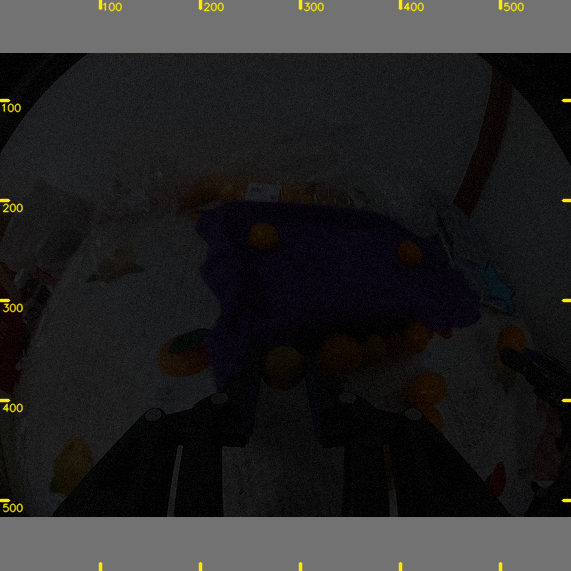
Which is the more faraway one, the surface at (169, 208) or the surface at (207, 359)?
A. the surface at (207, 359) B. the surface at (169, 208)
B.
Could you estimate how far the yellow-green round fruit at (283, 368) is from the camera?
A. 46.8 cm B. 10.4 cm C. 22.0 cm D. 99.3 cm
B.
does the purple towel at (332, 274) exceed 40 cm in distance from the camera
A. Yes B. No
B.
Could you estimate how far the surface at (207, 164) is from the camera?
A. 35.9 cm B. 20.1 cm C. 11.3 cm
A.
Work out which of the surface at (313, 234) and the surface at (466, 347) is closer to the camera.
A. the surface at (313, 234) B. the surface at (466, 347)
B.
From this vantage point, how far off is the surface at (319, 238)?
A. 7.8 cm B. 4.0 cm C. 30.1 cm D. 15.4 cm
C.
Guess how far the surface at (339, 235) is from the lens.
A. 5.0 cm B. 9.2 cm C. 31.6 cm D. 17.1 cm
C.
